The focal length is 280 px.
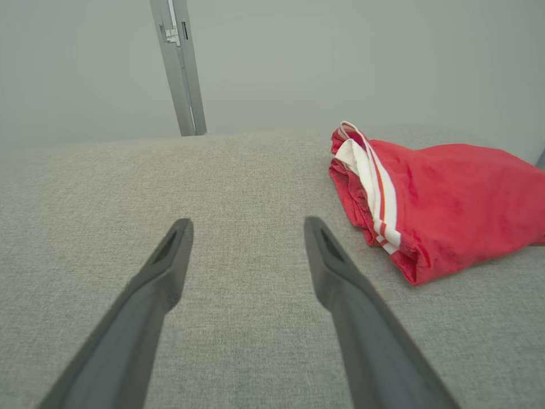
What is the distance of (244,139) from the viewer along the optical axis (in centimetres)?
38.0

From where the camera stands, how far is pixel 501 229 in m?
0.23

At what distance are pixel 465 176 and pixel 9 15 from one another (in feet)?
2.65

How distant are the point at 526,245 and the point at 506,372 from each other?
0.10 m

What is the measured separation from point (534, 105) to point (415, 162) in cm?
63.4

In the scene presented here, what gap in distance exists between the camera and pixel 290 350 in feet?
0.56

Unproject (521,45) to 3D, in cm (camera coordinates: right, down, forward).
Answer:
(50.8, -32.6, 60.6)

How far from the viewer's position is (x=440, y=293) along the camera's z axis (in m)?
0.20

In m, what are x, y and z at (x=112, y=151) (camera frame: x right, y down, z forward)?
(-0.227, -0.075, 0.371)

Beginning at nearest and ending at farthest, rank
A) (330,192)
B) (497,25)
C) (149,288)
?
1. (149,288)
2. (330,192)
3. (497,25)

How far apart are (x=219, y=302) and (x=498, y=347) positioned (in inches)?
6.79

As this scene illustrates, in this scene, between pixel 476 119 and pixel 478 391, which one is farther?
pixel 476 119

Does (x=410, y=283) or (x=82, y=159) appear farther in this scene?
(x=82, y=159)

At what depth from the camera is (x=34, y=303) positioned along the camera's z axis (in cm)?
18.8

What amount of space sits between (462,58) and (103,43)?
0.75m

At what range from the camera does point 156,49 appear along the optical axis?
547 mm

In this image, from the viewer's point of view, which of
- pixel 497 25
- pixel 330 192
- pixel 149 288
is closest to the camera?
pixel 149 288

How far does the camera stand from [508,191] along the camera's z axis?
9.96 inches

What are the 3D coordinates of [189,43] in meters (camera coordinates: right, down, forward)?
(-0.168, -0.330, 0.551)

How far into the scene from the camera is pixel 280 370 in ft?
0.53

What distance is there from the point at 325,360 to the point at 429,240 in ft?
0.35

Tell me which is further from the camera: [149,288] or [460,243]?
[460,243]

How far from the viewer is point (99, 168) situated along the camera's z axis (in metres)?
0.33
